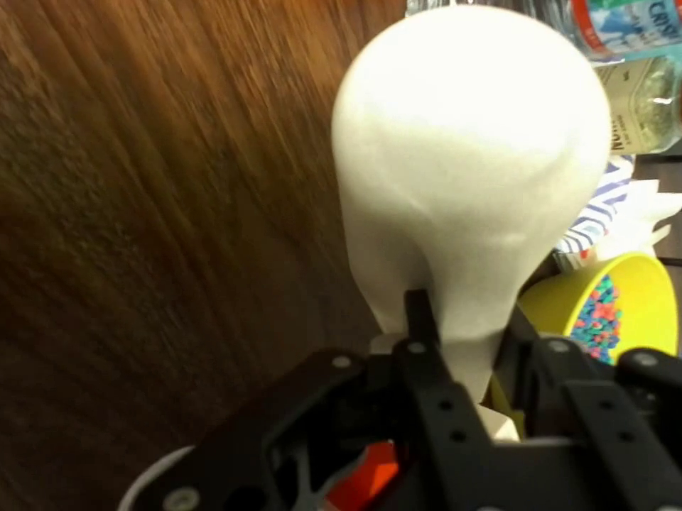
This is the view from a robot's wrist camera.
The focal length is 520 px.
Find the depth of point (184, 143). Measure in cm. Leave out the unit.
21.5
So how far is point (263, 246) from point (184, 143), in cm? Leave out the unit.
5.7
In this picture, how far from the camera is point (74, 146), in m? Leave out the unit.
0.193
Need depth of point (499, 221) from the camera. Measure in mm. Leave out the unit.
122
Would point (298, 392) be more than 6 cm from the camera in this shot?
yes
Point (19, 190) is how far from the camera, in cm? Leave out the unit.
18.4
